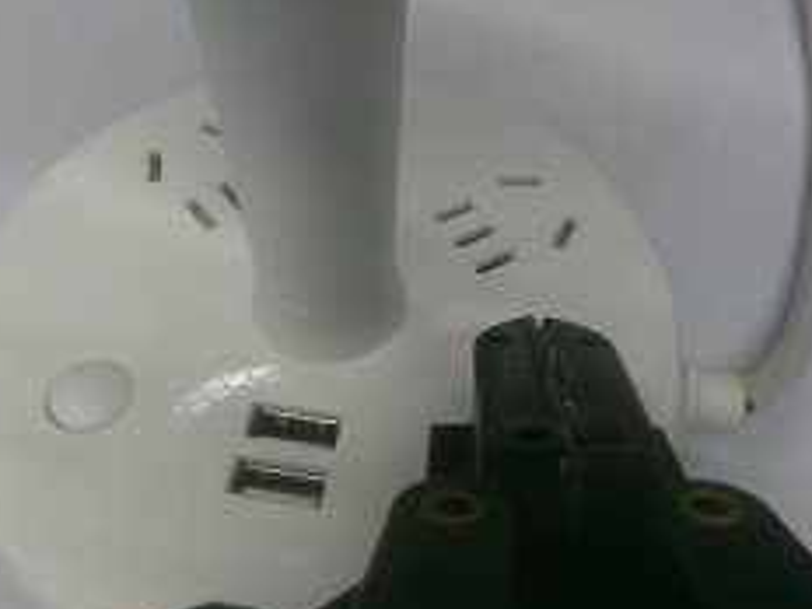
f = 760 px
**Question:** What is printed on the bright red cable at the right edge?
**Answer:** The cable at the right edge is whitish-grey, not red, and no printing can be seen on it.

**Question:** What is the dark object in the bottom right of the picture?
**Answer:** A black gripper

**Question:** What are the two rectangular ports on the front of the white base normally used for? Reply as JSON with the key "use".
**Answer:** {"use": "charging devices over USB"}

**Question:** Which would the camera see as farther away: the upright stem located at [299, 141] or the round button located at [89, 397]?
**Answer:** the round button

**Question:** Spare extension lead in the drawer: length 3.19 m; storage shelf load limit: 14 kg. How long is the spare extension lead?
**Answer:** 3.19 m

